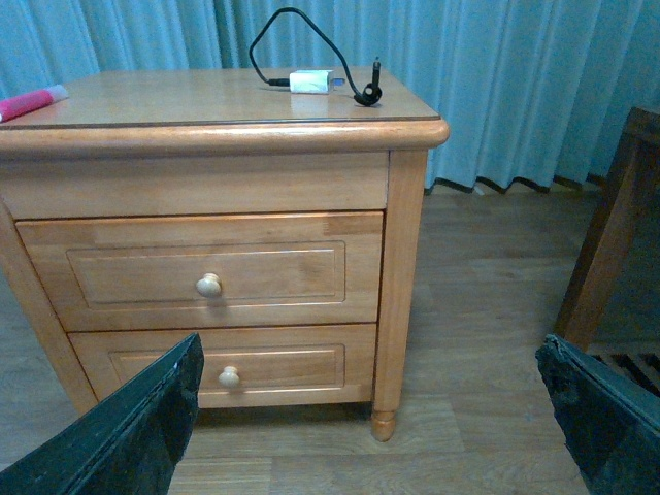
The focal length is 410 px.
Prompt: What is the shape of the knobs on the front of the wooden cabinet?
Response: Round

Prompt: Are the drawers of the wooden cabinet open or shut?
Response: Shut

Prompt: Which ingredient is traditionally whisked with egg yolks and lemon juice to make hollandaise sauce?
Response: Melted butter

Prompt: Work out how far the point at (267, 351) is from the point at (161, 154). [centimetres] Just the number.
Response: 26.7

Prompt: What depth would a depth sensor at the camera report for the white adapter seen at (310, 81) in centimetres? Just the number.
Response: 47.8

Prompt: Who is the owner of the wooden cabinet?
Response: The owner of the cabinet cannot be determined from the photo.

